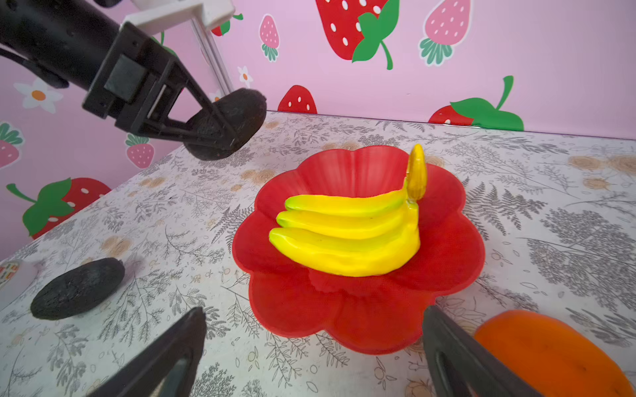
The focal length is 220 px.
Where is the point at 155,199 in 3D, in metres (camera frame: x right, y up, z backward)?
(-0.330, -0.014, -0.463)

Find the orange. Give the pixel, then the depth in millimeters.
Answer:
(551,354), 121 millimeters

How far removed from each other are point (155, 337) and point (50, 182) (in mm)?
521

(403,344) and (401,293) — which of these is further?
(401,293)

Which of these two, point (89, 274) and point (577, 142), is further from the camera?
point (577, 142)

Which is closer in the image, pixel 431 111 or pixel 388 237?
pixel 388 237

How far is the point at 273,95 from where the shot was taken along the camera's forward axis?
68.0 centimetres

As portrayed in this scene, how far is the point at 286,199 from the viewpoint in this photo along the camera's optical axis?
31.7 cm

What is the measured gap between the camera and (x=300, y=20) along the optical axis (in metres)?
0.497

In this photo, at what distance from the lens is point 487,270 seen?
0.219 m

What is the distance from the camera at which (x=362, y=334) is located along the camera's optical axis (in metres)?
0.166

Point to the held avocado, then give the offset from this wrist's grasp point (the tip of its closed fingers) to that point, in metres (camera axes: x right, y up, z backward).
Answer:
(234,120), offset (-0.075, 0.114, -0.116)

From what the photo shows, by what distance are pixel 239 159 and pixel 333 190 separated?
0.270 metres

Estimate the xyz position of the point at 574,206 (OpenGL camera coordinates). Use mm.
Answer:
(287, -15, -244)

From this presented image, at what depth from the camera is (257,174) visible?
1.451 feet

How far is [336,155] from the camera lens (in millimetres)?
337

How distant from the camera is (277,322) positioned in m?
0.181

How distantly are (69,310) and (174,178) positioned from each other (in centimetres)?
28.8

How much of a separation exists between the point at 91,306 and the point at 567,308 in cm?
51.3
